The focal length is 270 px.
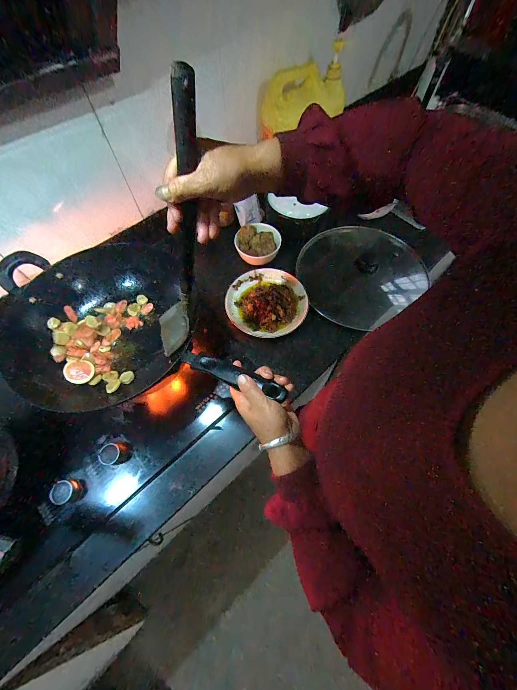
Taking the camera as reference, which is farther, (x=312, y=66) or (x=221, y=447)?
(x=312, y=66)

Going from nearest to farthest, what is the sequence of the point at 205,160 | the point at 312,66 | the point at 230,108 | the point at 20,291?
the point at 205,160 → the point at 20,291 → the point at 312,66 → the point at 230,108

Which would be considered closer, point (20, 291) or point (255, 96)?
point (20, 291)

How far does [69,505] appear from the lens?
48.1 cm

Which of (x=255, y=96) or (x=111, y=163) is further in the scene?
(x=255, y=96)

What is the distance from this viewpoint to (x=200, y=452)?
539 millimetres

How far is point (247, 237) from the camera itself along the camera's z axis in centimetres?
69.8

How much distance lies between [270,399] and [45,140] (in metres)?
0.625

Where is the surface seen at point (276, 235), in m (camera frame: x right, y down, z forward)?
(0.046, -0.283, 0.700)

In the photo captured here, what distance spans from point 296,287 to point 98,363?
466mm

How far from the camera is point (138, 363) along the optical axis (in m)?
0.530

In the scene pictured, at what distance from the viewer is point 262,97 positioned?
2.234ft

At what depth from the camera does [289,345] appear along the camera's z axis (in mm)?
655

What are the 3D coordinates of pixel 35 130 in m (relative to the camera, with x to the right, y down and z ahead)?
(-0.397, -0.382, 0.481)

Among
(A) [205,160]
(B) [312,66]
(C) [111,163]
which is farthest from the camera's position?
(B) [312,66]

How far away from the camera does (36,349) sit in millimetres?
484

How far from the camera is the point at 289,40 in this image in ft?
2.033

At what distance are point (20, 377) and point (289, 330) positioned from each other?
0.521 m

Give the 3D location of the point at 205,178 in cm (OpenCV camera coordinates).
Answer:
(-5.6, -17.5, 28.3)

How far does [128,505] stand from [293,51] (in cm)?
111.2

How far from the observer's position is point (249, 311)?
63.7 cm

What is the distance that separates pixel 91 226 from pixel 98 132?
0.191 metres

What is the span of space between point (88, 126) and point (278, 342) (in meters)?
0.566
